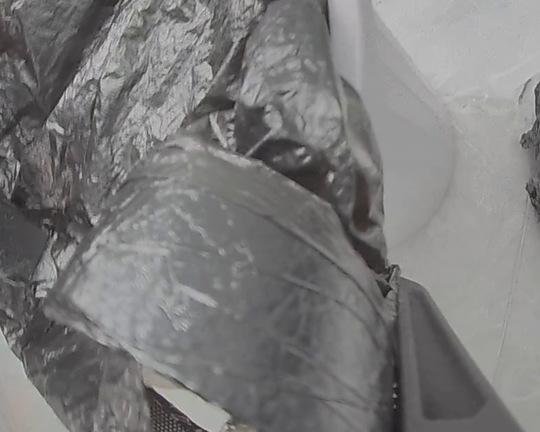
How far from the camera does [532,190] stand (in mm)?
219

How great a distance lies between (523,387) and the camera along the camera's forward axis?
26.2 cm

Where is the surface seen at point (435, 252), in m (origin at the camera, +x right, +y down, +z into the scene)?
(0.141, 0.038, 0.301)

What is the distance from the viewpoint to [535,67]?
8.83 inches

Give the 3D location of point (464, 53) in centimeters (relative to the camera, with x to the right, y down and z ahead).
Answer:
(17.0, -13.9, 26.3)

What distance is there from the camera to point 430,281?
30.6 centimetres

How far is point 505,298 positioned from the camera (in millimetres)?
265

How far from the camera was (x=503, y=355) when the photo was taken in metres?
0.27

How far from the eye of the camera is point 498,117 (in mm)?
251

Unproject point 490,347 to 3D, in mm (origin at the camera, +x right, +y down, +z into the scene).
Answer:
(177, 126, 277)

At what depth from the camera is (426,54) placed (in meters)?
0.29

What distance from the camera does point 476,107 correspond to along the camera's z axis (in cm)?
26.3
